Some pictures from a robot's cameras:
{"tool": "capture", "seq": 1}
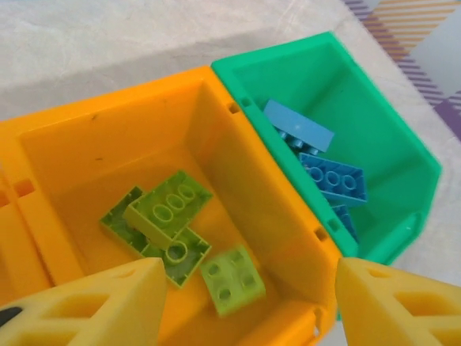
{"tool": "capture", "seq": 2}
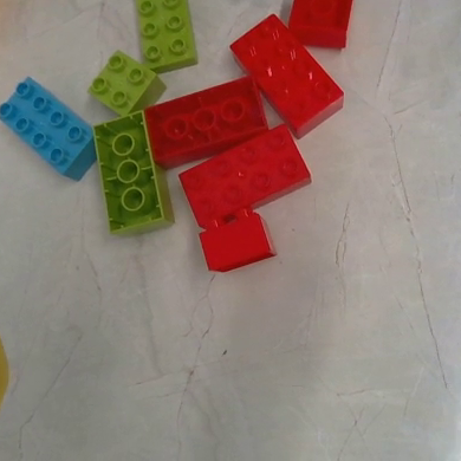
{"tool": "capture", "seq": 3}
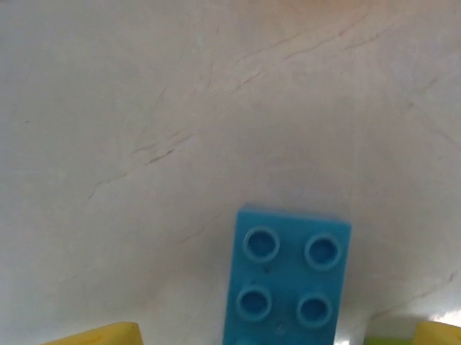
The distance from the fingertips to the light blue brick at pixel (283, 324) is 0.5 cm.
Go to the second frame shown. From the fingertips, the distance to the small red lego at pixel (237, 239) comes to 13.1 cm.
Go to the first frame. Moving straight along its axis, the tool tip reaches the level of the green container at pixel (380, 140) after 16.4 cm.
